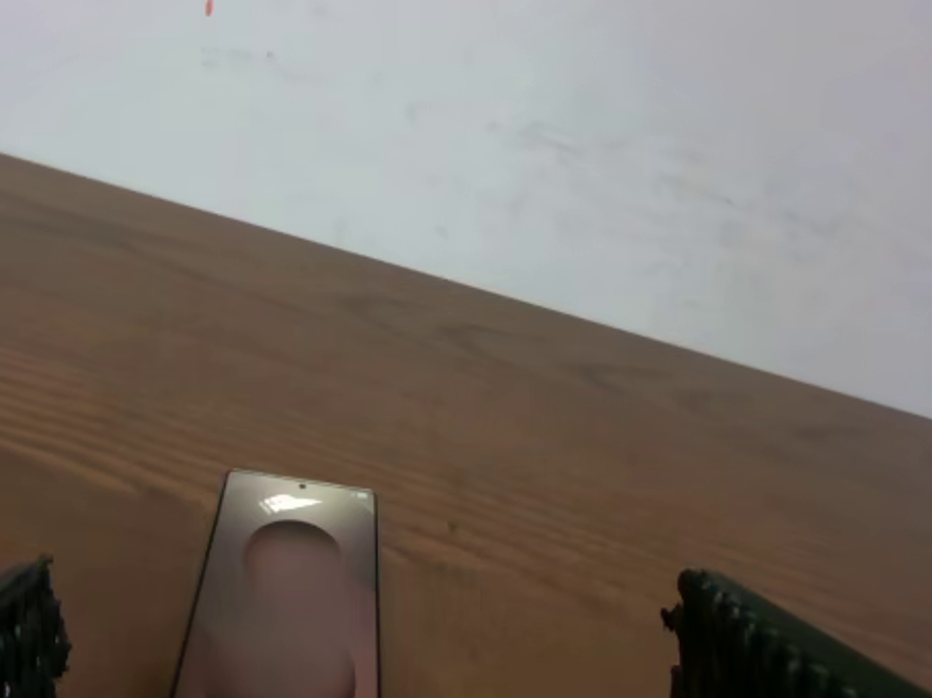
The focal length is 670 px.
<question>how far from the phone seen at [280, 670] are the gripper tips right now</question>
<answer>around 6.9 inches</answer>
